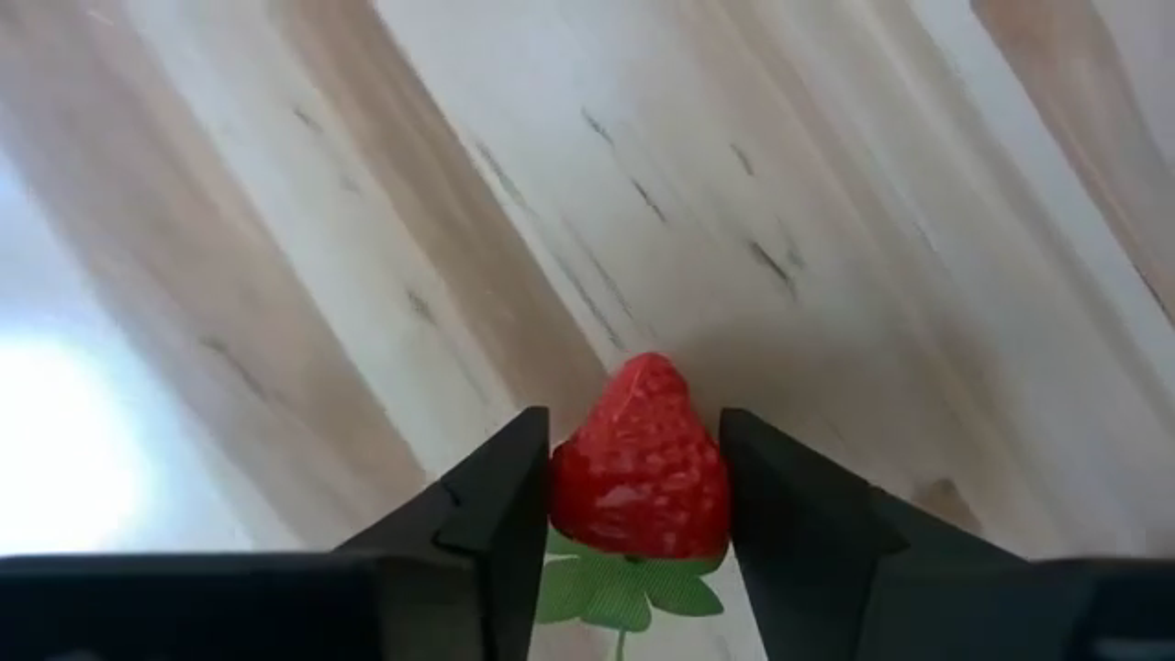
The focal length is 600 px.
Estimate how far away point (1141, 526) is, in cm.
9.8
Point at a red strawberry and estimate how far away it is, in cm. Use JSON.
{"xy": [643, 489], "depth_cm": 8.7}
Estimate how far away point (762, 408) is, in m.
0.103
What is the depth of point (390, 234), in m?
0.107
